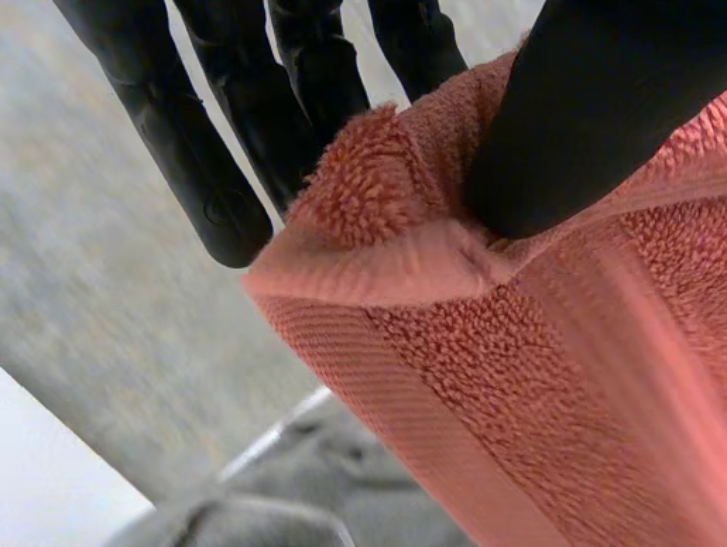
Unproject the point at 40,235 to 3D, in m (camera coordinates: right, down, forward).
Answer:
(-0.348, -0.042, 0.607)

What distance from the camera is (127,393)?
2.170 ft

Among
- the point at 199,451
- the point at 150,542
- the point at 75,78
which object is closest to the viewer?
the point at 150,542

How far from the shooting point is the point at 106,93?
594mm

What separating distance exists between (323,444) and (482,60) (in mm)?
505

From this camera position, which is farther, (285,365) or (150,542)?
(285,365)

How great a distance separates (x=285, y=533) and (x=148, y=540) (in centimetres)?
9.1

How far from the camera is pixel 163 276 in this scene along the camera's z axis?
645mm

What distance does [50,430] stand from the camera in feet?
2.04

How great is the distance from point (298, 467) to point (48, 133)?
0.44 m

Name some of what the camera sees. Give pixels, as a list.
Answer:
- towel (566, 379)

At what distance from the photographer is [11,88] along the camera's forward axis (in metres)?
0.57

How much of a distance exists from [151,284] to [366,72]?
0.35 meters

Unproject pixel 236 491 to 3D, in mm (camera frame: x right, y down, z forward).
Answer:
(-91, 156, 406)

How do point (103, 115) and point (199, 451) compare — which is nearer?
point (103, 115)

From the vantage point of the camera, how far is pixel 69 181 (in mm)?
603

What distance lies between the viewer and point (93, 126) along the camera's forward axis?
59.8 centimetres

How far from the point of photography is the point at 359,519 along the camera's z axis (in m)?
0.40
